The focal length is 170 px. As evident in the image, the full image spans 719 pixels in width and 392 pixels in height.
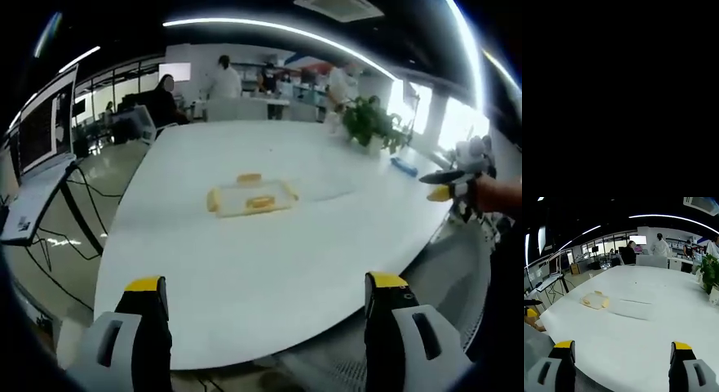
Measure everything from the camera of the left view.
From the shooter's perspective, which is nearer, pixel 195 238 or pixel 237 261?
pixel 237 261

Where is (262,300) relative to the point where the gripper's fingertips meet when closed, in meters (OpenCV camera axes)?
(-0.003, 0.094, 0.086)

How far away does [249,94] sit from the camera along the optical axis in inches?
174.27

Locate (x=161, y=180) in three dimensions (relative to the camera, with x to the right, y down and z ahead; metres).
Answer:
(-0.300, -0.045, 0.429)

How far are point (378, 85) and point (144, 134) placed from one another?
6688 mm

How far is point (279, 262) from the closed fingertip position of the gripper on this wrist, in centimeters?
15.4

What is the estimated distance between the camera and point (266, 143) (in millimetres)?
727

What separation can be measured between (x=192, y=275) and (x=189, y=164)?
15.40 inches

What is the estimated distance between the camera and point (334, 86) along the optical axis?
4.512 feet

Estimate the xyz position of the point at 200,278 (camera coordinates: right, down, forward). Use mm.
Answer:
(-99, 123, 227)

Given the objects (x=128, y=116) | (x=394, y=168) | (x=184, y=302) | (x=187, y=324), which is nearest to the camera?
(x=187, y=324)

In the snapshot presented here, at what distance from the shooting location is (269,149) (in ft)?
2.19

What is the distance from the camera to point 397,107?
3.92 metres

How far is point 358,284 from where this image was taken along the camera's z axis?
0.757 feet

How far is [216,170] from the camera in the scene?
1.619 feet

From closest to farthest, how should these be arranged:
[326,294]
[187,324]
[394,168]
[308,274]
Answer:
[187,324], [326,294], [308,274], [394,168]

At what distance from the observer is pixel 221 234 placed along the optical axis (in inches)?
11.93

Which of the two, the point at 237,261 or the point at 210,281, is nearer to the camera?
the point at 210,281

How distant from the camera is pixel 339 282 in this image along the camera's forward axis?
235 mm

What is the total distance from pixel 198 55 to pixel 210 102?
4.13 m

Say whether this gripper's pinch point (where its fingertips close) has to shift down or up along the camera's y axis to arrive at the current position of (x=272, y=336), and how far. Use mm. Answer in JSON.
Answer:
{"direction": "down", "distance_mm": 128}

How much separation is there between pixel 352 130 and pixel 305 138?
28.0cm

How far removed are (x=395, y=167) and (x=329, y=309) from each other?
0.85 m

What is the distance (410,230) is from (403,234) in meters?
0.04

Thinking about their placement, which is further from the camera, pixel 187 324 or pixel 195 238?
pixel 195 238

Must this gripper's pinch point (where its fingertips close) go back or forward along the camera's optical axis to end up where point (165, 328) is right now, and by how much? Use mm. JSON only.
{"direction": "back", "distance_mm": 70}

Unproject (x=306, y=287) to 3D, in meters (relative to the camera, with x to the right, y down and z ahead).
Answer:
(0.061, 0.137, 0.230)
